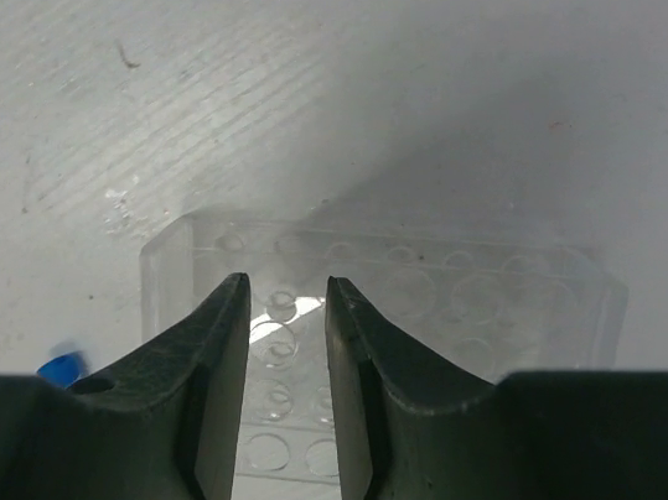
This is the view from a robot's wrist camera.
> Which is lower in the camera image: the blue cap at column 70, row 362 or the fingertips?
the blue cap at column 70, row 362
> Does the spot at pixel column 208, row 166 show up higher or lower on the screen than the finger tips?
higher
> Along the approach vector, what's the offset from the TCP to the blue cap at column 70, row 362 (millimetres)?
5
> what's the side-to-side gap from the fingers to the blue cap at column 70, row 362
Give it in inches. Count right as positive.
-3.2
